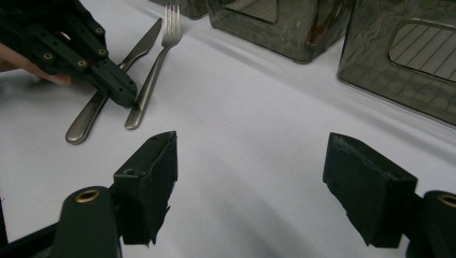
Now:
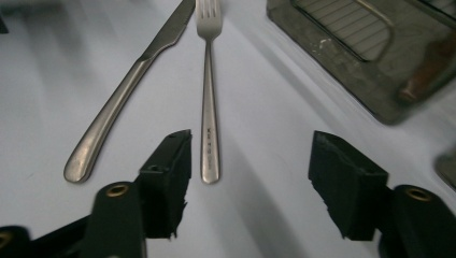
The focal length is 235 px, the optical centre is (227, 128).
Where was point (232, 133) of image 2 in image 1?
[195, 91]
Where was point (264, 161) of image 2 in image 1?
[219, 101]
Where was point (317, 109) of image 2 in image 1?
[254, 66]
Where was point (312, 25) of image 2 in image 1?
[238, 16]
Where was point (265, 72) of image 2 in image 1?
[214, 55]
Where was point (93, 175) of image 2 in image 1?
[89, 137]
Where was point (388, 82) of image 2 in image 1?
[288, 31]
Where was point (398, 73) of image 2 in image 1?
[290, 22]
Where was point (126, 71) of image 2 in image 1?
hidden
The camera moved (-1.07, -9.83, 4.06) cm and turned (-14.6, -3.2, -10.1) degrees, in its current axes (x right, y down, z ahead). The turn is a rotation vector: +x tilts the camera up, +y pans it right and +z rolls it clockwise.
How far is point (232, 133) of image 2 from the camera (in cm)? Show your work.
In image 1: (195, 91)
Lens distortion: small
Without the rotation = (195, 91) rotated by (14.6, 3.2, 10.1) degrees = (219, 22)
Disparity in y = 22 - 133 = -111 px
Pixels from centre = 22 - 128 = -106 px
Depth = (focal length * move down - pixels from centre * move ahead) / disparity = (235 * (-9.83) - (-106) * 4.06) / (-111) = (-2310.05 - (-430.36)) / (-111) = -1879.69 / (-111) = 16.9 cm
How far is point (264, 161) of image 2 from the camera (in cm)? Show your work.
In image 1: (219, 101)
Lens distortion: small
Without the rotation = (219, 101) rotated by (14.6, 3.2, 10.1) degrees = (243, 37)
Disparity in y = 37 - 161 = -124 px
Pixels from centre = 37 - 128 = -91 px
Depth = (focal length * move down - pixels from centre * move ahead) / disparity = (235 * (-9.83) - (-91) * 4.06) / (-124) = (-2310.05 - (-369.46)) / (-124) = -1940.59 / (-124) = 15.6 cm
